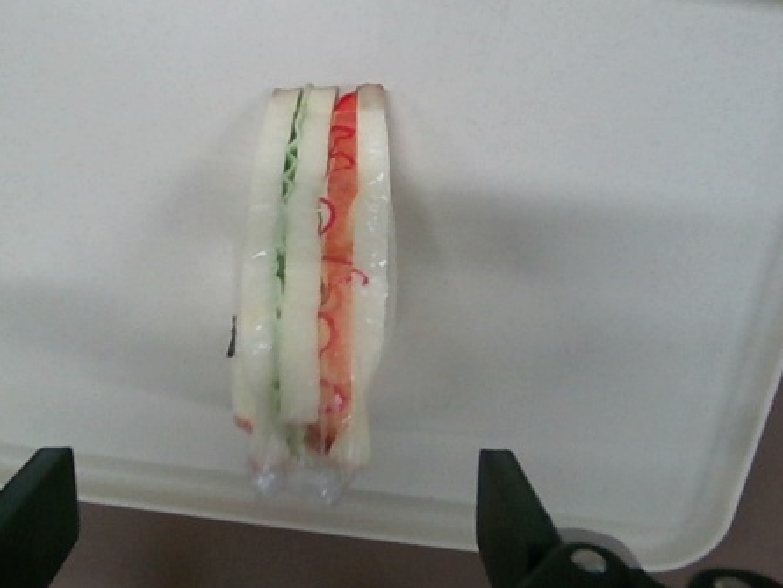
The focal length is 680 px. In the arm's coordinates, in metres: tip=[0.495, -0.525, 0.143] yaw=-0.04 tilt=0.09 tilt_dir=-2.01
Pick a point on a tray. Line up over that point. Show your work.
Tray: pixel (594, 215)
Spot straight below the gripper: (298, 368)
Offset right in the image: about 0.118 m
Offset up in the image: about 0.032 m
Image right, in the arm's axes = (cos(yaw), sin(yaw)) = (cos(-0.04), sin(-0.04)) = (0.999, -0.040)
Image up, in the arm's axes = (-sin(yaw), cos(yaw)) = (0.040, 0.999)
Move = offset right * image right + offset up * image up = 0.118 * (0.999, -0.040) + 0.032 * (0.040, 0.999) = (0.119, 0.027) m
Target = tip + move = (0.495, -0.525) + (0.119, 0.027) = (0.614, -0.498) m
Length of the move = sqrt(0.119^2 + 0.027^2) = 0.122 m
Lined up before the move (within 0.02 m)? 0.122 >= 0.02, so no
